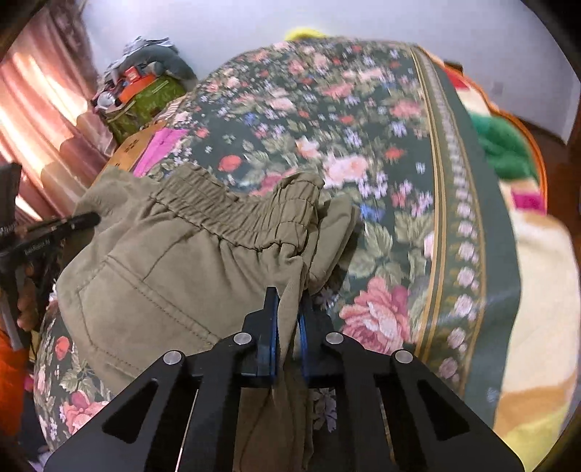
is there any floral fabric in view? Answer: Yes, there's a dark fabric with a floral print.
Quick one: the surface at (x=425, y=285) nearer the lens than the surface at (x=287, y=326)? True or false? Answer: False
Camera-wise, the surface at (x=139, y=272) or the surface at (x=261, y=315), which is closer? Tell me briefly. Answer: The surface at (x=261, y=315), by the look of it.
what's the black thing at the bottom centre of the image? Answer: It's the robot's gripper, with dark fingers and visible screws.
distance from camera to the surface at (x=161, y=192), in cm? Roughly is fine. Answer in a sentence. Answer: That's 18 cm.
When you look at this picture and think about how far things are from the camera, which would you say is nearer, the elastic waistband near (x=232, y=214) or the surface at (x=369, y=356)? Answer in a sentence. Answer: The surface at (x=369, y=356) is closer.
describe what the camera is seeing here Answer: A gripper is over a crumpled olive-brown garment with a gathered edge, lying on dark floral fabric with other colourful cloth around it.
